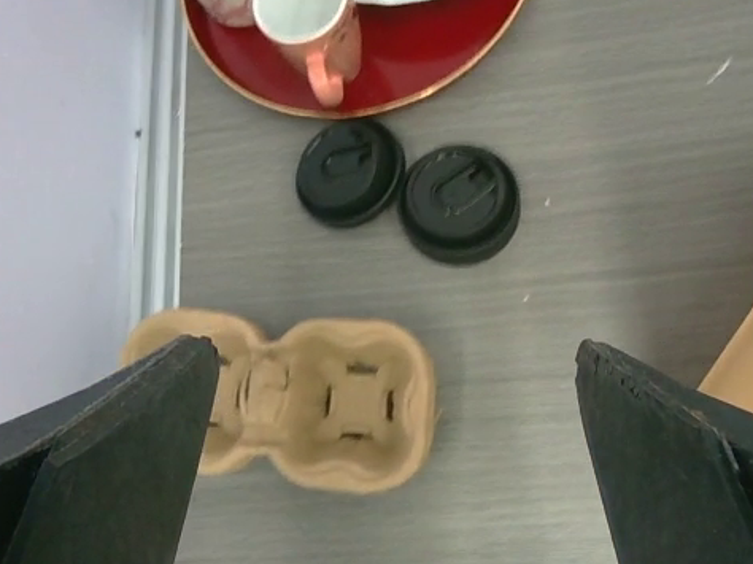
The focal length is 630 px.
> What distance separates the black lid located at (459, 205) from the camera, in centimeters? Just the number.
43.6
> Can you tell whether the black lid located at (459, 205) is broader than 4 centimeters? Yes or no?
yes
